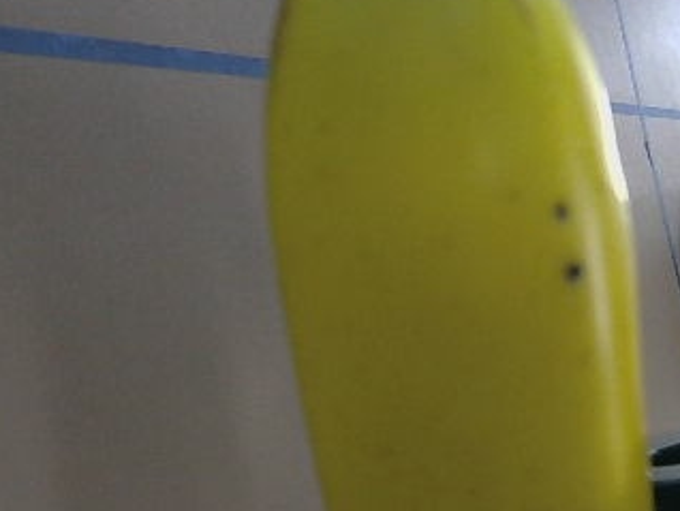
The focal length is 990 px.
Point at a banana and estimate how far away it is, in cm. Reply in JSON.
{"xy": [450, 195], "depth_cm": 9.3}
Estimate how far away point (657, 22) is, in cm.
102.8
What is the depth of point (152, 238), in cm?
41.1
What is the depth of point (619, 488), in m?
0.110
